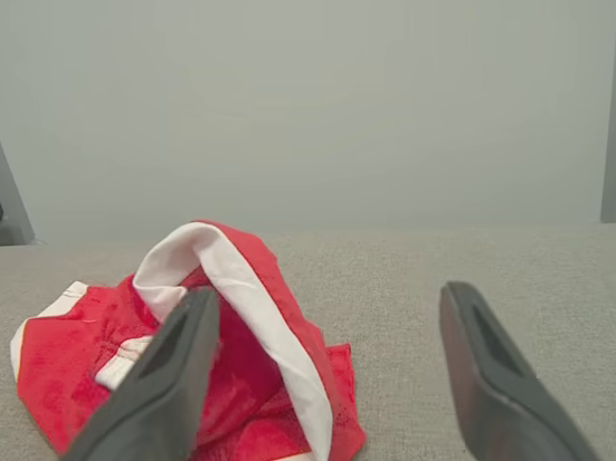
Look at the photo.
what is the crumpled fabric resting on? It's resting on a grey, textured flat surface.
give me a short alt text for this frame Crumpled red and white cloth near gripper
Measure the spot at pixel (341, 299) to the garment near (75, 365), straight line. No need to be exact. 18 centimetres
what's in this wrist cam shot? A crumpled red and white piece of fabric lies on a grey textured surface in front of a plain pale wall, with two dark gripper fingers in the foreground.
